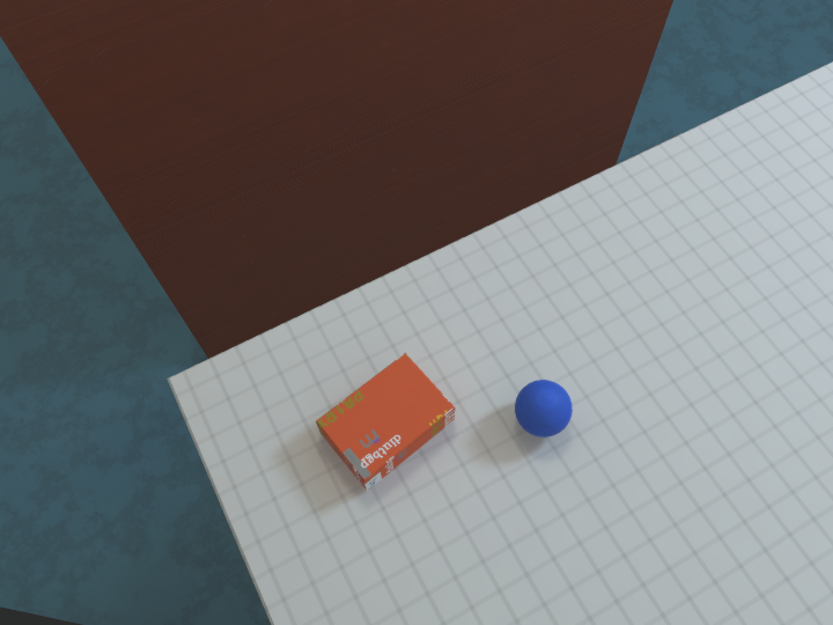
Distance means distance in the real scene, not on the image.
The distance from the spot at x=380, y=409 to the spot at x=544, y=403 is 112 millimetres.
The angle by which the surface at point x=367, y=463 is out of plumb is 90 deg.
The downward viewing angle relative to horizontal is 63 deg.
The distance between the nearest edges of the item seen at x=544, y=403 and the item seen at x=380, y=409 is 42 millimetres.
